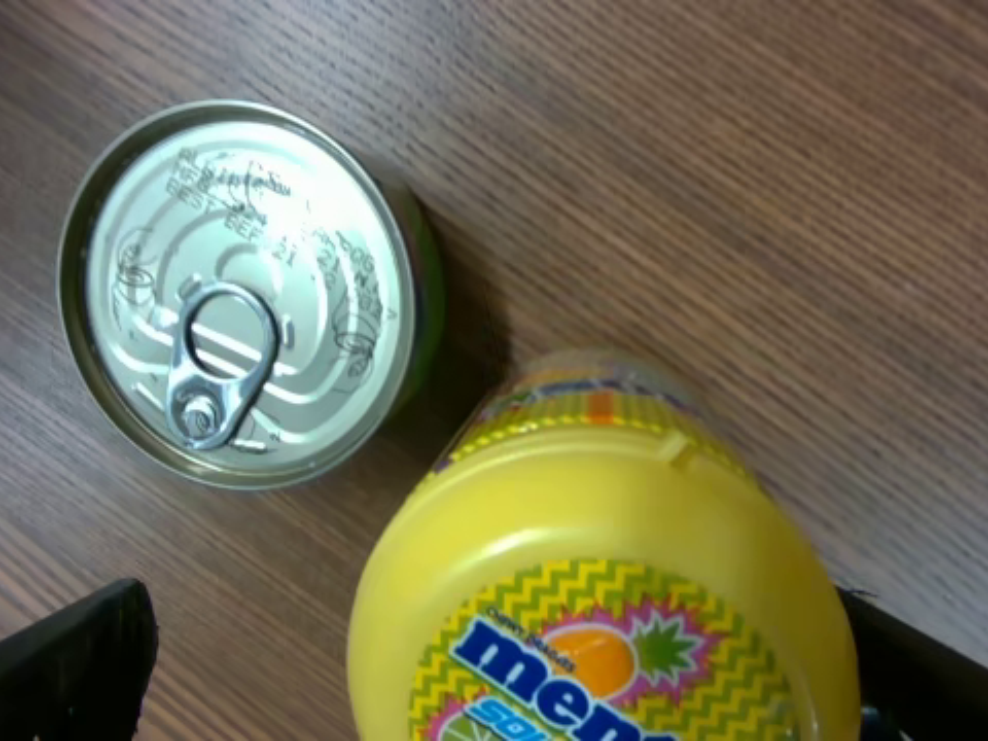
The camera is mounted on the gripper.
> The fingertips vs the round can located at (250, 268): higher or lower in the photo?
lower
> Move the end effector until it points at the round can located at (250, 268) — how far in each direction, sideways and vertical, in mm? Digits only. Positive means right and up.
[-44, 35]
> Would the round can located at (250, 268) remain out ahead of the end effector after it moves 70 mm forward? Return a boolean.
false
